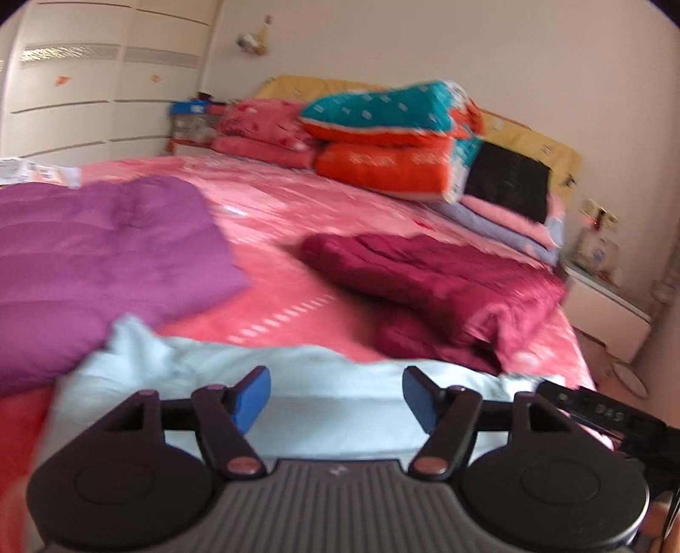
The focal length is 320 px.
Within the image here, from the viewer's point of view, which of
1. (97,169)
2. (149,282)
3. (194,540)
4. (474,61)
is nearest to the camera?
(194,540)

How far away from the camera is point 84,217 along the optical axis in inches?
9.20

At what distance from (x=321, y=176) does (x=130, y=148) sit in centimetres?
156.8

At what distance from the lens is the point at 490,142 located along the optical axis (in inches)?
44.09

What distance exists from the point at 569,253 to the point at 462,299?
1.393 meters

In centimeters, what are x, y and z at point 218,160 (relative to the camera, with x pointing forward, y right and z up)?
(125.3, -55.1, 61.8)

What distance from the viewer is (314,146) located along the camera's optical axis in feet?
4.028

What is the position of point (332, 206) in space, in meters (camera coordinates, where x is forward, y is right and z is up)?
(0.824, -0.023, 0.245)

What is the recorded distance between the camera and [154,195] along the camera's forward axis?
0.985 ft

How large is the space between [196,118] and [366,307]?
2089 mm

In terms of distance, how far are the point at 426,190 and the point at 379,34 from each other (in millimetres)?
1136

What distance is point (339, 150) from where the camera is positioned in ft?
3.772

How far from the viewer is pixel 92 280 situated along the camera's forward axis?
19.0cm

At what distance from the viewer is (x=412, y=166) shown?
1004 mm

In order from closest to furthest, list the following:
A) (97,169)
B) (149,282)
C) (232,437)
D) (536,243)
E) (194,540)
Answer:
(194,540), (232,437), (149,282), (97,169), (536,243)

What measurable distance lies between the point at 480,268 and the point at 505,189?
810 mm

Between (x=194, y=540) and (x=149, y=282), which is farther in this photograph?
(x=149, y=282)

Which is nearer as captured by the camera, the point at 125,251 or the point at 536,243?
the point at 125,251

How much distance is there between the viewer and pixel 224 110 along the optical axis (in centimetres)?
184.4

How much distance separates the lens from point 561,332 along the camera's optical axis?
51.8 centimetres

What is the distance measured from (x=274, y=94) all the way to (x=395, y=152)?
3.672 feet

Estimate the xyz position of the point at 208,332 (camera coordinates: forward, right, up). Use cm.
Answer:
(28.5, -12.8, -3.2)
